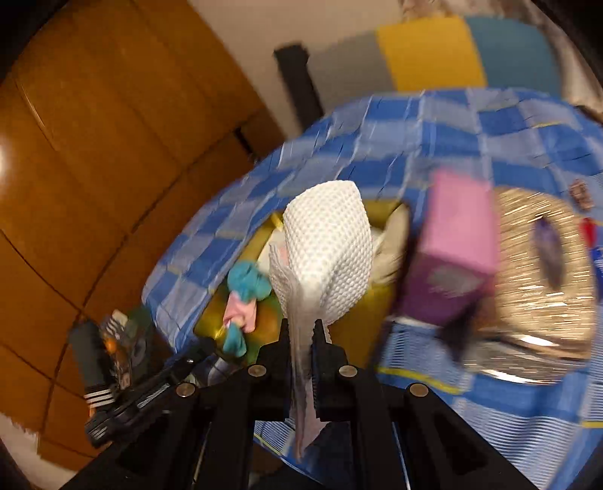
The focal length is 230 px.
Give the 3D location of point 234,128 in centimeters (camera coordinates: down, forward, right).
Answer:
(-77.2, 113.0, -36.9)

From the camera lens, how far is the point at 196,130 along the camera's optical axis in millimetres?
949

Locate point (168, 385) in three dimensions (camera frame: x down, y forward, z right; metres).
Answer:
(0.101, 0.151, -0.109)

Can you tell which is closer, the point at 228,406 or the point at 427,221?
the point at 228,406

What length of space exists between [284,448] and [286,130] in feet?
5.466

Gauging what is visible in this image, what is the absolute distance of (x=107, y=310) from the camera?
2.258ft

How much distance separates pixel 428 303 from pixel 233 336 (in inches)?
10.05

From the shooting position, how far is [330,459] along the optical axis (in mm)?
177

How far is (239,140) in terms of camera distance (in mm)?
1166

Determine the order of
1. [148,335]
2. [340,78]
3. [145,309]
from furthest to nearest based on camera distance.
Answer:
[340,78]
[145,309]
[148,335]

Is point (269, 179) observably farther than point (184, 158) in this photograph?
No

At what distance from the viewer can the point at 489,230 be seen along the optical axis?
129 mm

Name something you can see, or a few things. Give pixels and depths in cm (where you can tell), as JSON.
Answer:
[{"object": "gold tray", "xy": [351, 336], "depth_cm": 26.3}, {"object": "white paper towel", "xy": [326, 256]}]

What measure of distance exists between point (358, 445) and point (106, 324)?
77.8 centimetres

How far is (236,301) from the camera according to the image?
1.085 feet

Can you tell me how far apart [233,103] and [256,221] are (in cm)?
103.8

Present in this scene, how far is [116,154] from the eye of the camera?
25.78 inches

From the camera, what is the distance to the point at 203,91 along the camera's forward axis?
0.918 m
